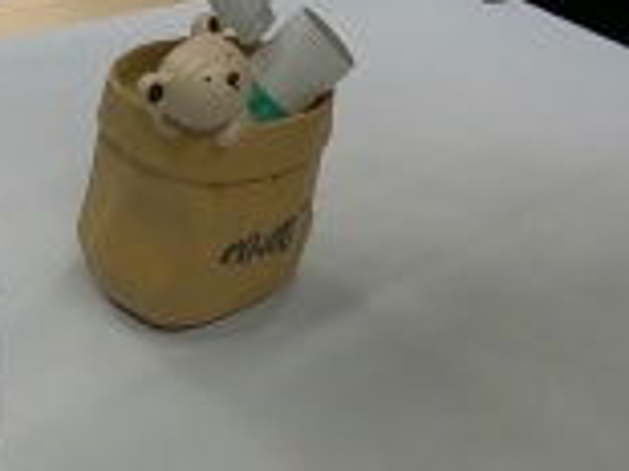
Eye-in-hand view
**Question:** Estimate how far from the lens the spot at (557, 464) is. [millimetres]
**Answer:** 284

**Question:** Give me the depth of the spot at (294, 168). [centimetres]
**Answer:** 28.8

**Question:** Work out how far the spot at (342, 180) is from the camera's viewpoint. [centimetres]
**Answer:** 40.4

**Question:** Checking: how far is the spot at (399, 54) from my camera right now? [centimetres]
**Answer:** 53.5

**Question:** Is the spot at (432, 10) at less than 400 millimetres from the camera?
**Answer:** nope

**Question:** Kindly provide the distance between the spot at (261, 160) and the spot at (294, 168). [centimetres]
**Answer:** 1.6

